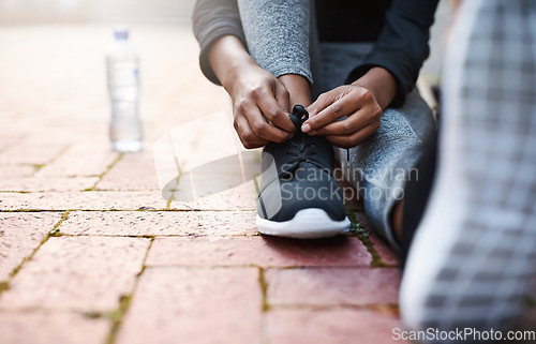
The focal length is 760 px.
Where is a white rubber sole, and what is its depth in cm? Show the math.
Position in the image: (304, 225)
Edge pixels: (257, 226), (348, 224)
Span in pixels = √((348 - 257)² + (226 - 224)²) = 91 px
Real span ≈ 9.5 cm
Depth = focal length × real span / span in pixels = 760 × 9.5 / 91 = 79.3 cm
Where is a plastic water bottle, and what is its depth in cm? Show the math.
Position in the image: (123, 93)
Edge pixels: (120, 28), (127, 151)
Span in pixels = √((127 - 120)² + (151 - 28)²) = 123 px
Real span ≈ 23.6 cm
Depth = focal length × real span / span in pixels = 760 × 23.6 / 123 = 145.8 cm
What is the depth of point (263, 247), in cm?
83.3
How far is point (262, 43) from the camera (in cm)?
91.1
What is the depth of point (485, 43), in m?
0.63
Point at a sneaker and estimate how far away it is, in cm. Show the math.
Position in the image: (300, 188)
Edge pixels: (294, 107), (304, 237)
Span in pixels = √((304 - 294)² + (237 - 107)²) = 130 px
Real span ≈ 14.0 cm
Depth = focal length × real span / span in pixels = 760 × 14.0 / 130 = 81.8 cm
